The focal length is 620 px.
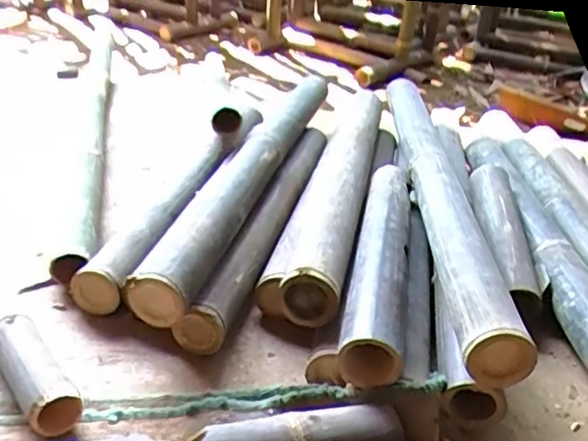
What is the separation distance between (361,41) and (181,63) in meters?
0.725

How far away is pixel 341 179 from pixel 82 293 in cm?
43.3

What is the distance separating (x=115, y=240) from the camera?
0.986 meters

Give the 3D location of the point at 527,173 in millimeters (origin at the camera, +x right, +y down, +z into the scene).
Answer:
(471, -95, 1256)

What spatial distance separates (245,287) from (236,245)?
0.067m

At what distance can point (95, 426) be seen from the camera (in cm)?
72.5

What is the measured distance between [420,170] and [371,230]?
0.214 m

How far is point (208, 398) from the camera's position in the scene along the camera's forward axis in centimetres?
76.2

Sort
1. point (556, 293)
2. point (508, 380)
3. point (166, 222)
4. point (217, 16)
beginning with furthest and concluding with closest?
point (217, 16), point (166, 222), point (556, 293), point (508, 380)

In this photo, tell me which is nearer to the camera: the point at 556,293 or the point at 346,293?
the point at 346,293

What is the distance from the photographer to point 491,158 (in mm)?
1295

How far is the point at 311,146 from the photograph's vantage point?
1305 mm

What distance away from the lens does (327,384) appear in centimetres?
75.0

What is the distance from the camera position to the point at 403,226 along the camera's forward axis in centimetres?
94.3

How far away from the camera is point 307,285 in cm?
80.0

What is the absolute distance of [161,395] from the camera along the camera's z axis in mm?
777

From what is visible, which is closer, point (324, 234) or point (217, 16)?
point (324, 234)

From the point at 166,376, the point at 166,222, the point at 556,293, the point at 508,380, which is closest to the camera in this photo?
the point at 508,380

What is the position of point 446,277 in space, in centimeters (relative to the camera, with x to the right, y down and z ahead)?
(20.2, 7.5, 82.2)

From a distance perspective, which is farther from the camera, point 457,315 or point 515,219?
point 515,219

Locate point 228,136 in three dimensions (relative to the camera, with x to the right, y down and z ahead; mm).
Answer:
(-129, -166, 1234)

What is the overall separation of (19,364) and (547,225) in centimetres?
82.6

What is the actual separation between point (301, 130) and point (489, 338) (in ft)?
2.417
